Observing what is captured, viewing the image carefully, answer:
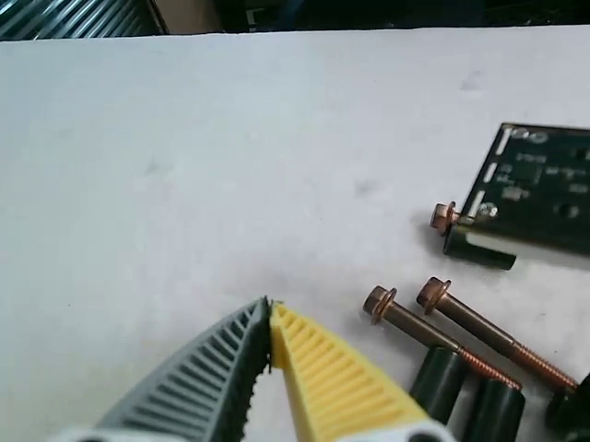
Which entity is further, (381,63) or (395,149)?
(381,63)

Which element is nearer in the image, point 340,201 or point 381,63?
point 340,201

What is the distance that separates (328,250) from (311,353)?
5.33 inches

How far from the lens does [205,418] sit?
0.262 feet

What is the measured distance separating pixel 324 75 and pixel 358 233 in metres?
0.175

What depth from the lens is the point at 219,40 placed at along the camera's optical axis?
413 millimetres

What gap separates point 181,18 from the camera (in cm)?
114.8

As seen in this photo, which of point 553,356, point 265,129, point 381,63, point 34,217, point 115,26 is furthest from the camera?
point 115,26

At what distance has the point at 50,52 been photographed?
1.374 feet

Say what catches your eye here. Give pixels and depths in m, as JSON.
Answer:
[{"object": "bolts", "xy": [424, 331], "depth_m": 0.191}]

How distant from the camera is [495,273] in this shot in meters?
0.219

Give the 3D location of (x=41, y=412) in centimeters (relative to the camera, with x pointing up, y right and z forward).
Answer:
(-8.7, -11.5, 18.8)

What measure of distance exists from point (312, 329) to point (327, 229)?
13.7cm

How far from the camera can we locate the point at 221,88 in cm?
35.5

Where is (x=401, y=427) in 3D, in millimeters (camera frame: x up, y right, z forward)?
(-38, 19, 77)

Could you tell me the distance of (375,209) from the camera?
0.835 ft

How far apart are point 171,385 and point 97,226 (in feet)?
0.660

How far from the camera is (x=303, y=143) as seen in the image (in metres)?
0.301
